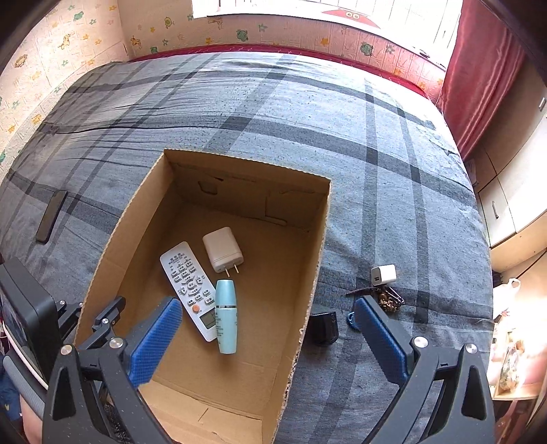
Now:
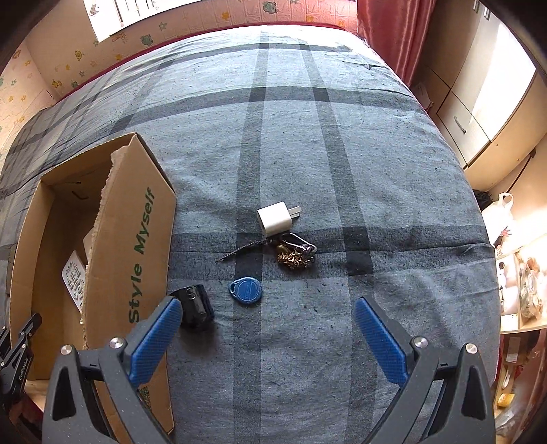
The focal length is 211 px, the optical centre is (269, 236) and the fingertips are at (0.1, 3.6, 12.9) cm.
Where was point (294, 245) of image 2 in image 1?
[391, 295]
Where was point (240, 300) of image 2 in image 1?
[354, 326]
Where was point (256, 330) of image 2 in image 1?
[358, 349]
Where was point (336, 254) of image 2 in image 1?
[410, 307]
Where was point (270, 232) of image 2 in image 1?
[382, 284]
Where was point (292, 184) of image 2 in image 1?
[395, 250]
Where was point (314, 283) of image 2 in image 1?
[395, 323]
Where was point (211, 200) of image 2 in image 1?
[342, 245]
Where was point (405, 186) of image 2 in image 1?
[454, 269]
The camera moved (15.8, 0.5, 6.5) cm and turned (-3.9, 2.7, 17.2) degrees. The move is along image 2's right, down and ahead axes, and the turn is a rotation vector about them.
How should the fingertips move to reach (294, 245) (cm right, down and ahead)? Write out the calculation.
Same point in image 1: (391, 295)
Lens distortion: too large to triangulate
Depth ≈ 21.3 cm
Right of the camera = (x − centre x) × depth ÷ focal length = (294 − 269) × 21.3 ÷ 211 = 2.5 cm
Down from the camera = (y − centre y) × depth ÷ focal length = (245 − 236) × 21.3 ÷ 211 = 0.9 cm
From the fingertips = (right, down, depth) − fingertips = (2.5, 0.9, 21.3) − (0.1, 3.6, 12.9) = (2.4, -2.7, 8.4) cm
Is that point where the fingertips would close? no
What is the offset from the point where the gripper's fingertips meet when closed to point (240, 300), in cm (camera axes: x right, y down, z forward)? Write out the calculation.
Same point in image 1: (354, 326)
Lens distortion: too large to triangulate
Depth ≈ 19.6 cm
Right of the camera ≈ -2.9 cm
Down from the camera ≈ 6.1 cm
From the fingertips = (right, down, depth) − fingertips = (-2.9, 6.1, 19.6) − (0.1, 3.6, 12.9) = (-3.0, 2.5, 6.7) cm
Is that point where the fingertips would close? no
